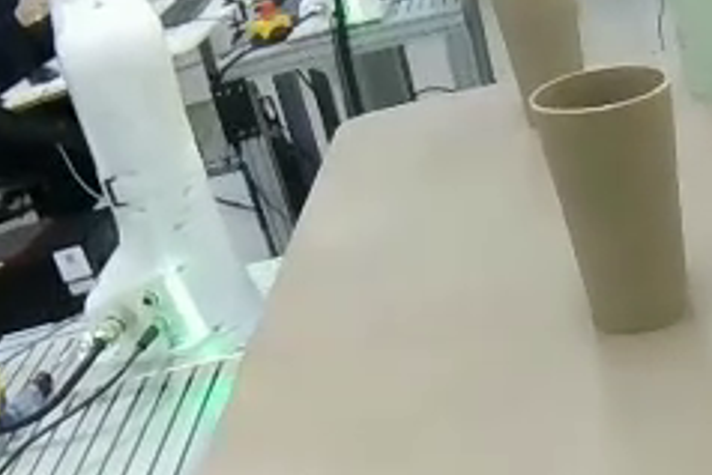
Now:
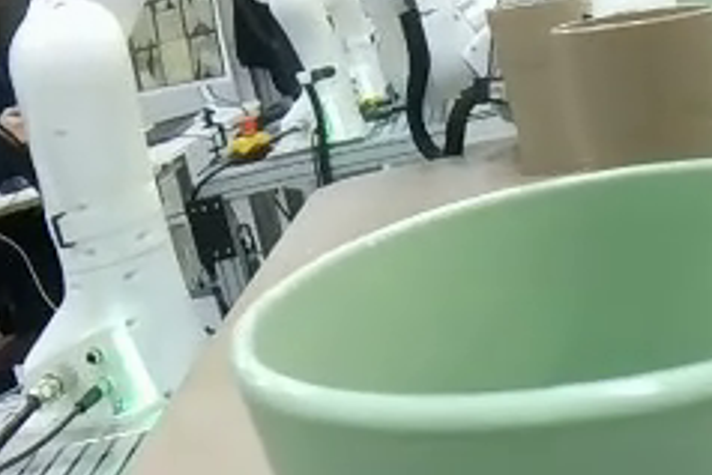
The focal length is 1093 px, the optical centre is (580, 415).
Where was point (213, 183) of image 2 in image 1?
[237, 67]
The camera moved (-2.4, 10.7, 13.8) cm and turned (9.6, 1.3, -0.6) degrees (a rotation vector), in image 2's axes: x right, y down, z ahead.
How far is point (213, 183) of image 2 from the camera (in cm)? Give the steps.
Same point in image 1: (237, 67)
Lens distortion: too large to triangulate
Estimated depth: about 230.9 cm
